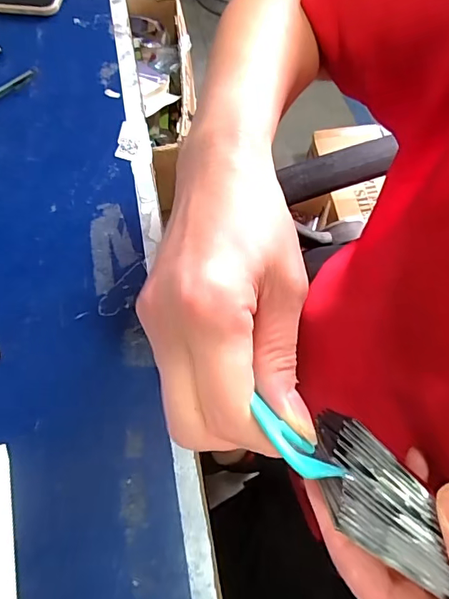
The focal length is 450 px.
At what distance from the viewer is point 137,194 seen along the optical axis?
0.428m

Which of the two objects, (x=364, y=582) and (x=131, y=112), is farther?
(x=131, y=112)

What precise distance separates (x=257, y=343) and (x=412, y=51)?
19.8 cm

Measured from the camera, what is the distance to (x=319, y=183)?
0.536 metres

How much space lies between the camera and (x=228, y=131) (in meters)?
0.204

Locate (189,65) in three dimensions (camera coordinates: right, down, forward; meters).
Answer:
(-0.059, -0.390, 0.687)

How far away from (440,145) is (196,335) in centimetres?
21.7

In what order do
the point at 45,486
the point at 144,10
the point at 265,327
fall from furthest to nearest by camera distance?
the point at 144,10 > the point at 45,486 > the point at 265,327

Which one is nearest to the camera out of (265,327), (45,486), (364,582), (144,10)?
(265,327)

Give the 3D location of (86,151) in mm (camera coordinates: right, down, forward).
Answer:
(-145, -157, 444)

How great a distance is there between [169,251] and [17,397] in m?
0.255

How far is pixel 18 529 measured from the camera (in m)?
0.357

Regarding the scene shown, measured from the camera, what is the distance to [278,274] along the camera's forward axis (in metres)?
0.184

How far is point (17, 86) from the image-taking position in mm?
462

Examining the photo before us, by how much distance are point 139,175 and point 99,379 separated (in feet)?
0.640

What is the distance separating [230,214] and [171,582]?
0.280m

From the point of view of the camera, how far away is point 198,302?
0.536 ft

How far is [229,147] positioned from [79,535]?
30.2 cm

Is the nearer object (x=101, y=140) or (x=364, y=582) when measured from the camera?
(x=364, y=582)

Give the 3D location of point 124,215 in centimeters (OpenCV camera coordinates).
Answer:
(-9.8, -8.4, 42.3)

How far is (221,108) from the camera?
0.215m

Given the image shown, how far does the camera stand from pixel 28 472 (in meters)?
0.365

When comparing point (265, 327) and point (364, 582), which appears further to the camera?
point (364, 582)
